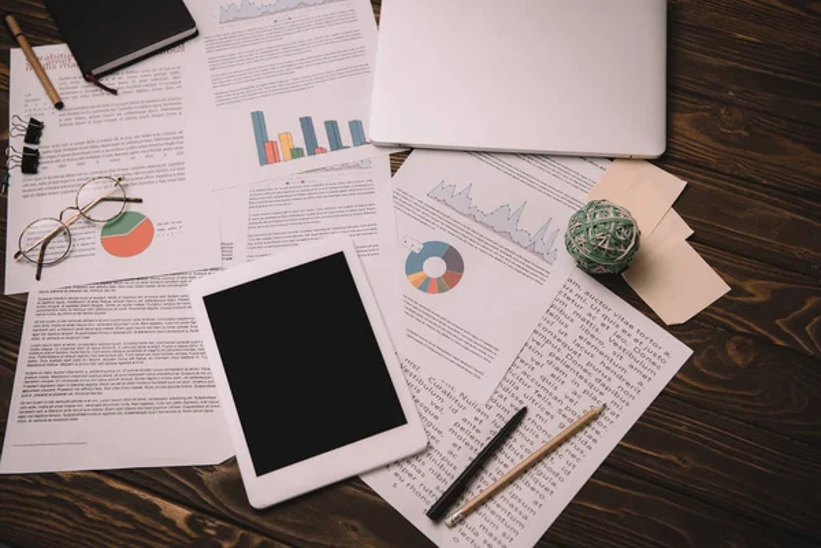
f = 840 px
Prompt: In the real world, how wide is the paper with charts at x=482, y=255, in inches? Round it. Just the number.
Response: 9

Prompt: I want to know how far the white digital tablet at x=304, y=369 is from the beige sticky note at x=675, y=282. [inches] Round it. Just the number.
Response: 15

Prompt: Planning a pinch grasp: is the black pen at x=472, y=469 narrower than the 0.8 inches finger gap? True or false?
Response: True.

